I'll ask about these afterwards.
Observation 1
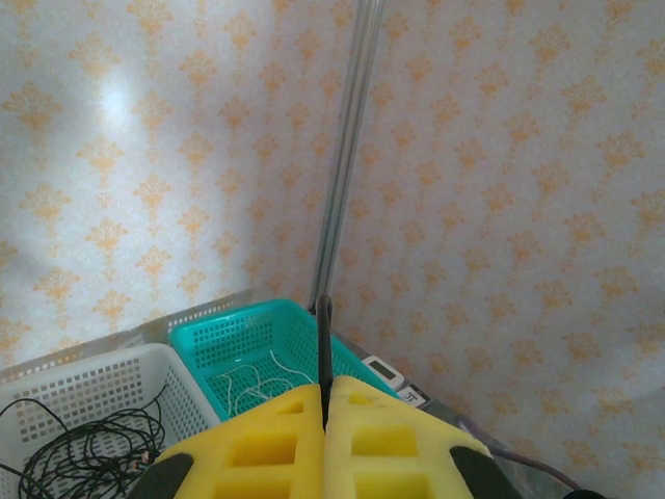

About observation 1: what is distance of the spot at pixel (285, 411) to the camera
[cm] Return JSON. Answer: {"result_cm": 7.6}
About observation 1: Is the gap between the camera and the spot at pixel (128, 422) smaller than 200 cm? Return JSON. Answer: {"result": true}
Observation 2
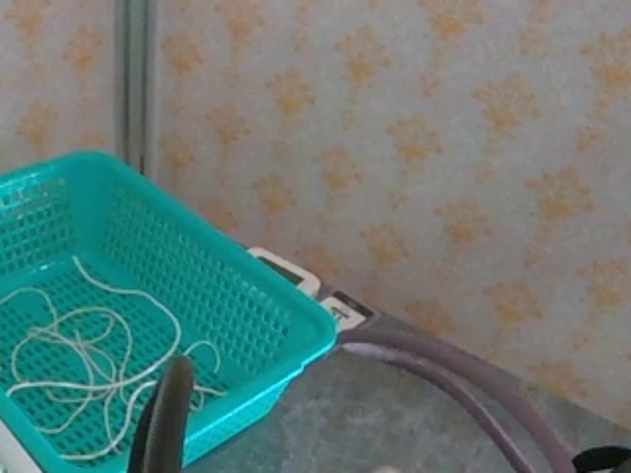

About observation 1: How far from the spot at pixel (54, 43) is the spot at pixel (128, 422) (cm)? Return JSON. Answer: {"result_cm": 54.0}
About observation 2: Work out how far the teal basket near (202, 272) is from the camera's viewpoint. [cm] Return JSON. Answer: {"result_cm": 69.7}
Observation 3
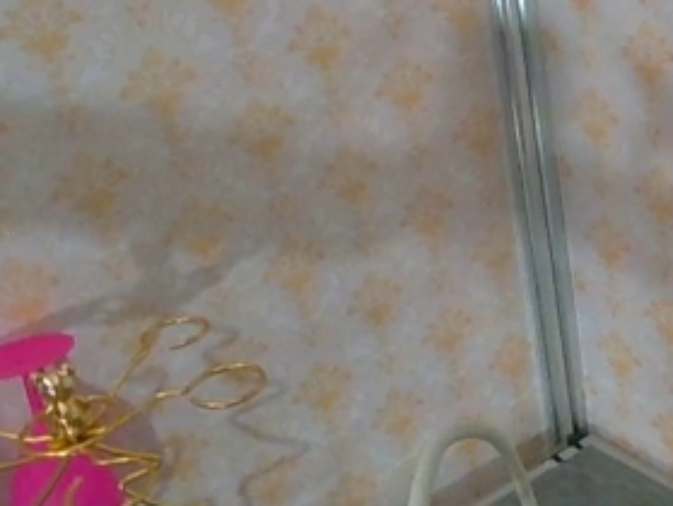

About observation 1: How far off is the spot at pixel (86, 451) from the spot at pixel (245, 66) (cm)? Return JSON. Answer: {"result_cm": 63.1}
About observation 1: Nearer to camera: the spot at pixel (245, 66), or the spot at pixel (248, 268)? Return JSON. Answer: {"result": "spot at pixel (245, 66)"}
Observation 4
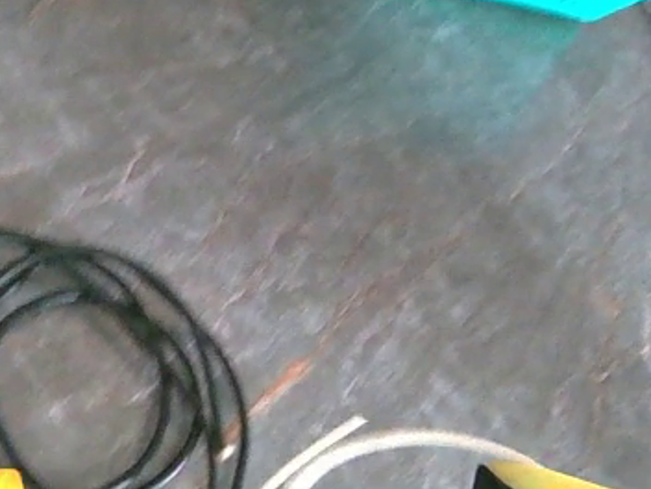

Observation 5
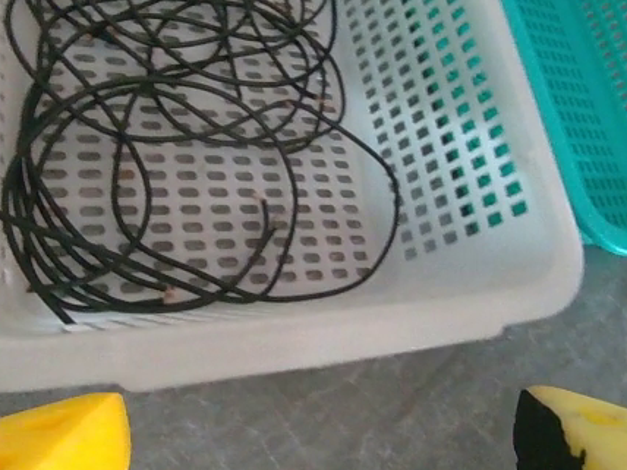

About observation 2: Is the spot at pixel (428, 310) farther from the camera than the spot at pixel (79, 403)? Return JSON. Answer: {"result": true}
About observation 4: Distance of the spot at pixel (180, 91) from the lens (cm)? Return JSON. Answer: {"result_cm": 27.5}
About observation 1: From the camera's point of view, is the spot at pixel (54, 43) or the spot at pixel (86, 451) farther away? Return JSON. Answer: {"result": "spot at pixel (86, 451)"}
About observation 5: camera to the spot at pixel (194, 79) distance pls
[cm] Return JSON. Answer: {"result_cm": 31.7}
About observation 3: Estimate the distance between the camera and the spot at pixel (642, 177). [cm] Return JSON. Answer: {"result_cm": 80.4}
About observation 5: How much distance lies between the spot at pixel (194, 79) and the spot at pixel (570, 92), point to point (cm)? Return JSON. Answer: {"result_cm": 33.1}
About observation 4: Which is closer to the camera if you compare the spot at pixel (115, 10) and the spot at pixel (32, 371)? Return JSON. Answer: {"result": "spot at pixel (32, 371)"}
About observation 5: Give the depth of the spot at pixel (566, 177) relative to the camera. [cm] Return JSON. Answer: {"result_cm": 27.3}
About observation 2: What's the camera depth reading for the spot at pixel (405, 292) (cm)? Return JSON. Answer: {"result_cm": 86.1}
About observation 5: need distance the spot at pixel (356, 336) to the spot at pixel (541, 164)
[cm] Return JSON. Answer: {"result_cm": 13.7}
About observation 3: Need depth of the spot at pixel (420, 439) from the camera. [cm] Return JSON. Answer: {"result_cm": 94.3}
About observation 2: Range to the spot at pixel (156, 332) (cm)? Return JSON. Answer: {"result_cm": 71.6}
